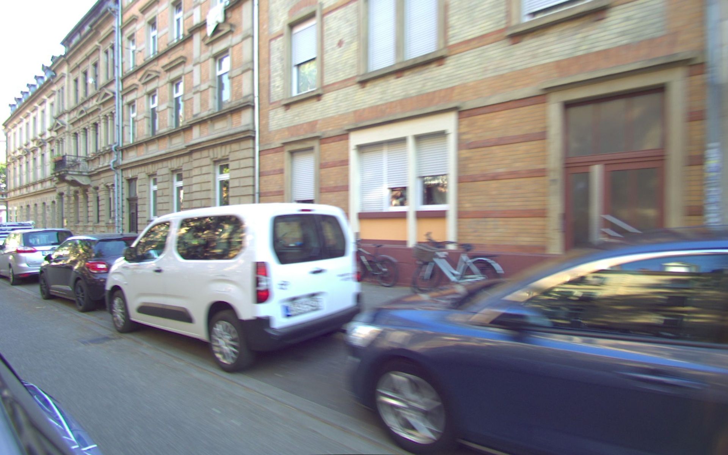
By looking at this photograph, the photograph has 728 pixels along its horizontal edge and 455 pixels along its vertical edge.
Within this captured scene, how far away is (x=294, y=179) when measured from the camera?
11440 millimetres

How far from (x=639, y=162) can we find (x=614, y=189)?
534 mm

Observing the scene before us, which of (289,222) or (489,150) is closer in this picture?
(289,222)

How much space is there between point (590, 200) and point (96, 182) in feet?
82.3

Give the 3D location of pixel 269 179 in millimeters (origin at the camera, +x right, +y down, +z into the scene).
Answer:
(-2802, -1440, 11985)

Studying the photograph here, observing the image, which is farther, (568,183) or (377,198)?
(377,198)

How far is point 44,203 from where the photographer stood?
30322 mm

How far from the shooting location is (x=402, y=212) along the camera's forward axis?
892 cm

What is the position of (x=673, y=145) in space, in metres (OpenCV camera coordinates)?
(4.89, -1.21, 5.87)

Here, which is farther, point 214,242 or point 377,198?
point 377,198

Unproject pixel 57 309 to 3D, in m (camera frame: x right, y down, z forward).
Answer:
(-6.11, 1.65, 7.66)

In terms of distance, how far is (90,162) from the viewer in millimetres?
22588

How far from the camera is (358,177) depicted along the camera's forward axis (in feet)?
32.1

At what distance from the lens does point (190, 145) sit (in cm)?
1454

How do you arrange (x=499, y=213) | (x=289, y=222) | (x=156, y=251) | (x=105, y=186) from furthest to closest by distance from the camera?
1. (x=105, y=186)
2. (x=499, y=213)
3. (x=156, y=251)
4. (x=289, y=222)

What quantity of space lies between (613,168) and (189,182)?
14.2 metres

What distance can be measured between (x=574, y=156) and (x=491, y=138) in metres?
1.50

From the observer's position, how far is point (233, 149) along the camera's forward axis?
12929mm

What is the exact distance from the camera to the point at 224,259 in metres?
4.04

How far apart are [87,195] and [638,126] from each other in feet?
89.7

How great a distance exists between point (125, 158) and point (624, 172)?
2111 centimetres

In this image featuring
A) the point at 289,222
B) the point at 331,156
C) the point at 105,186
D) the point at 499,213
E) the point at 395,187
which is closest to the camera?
the point at 289,222

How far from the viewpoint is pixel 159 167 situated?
16.9 meters
